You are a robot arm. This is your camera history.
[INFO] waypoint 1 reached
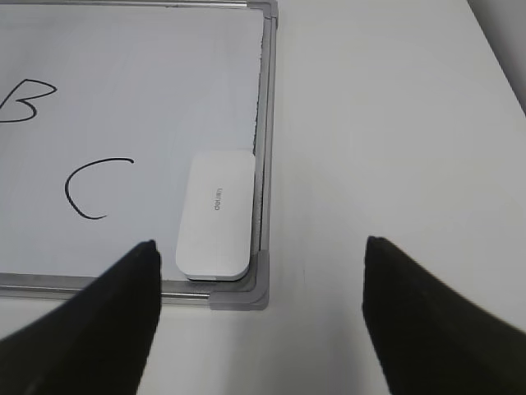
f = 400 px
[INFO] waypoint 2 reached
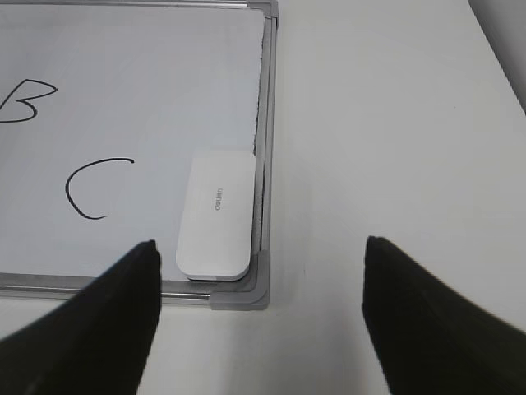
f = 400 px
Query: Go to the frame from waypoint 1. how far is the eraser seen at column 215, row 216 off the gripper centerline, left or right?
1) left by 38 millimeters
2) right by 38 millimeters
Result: 1
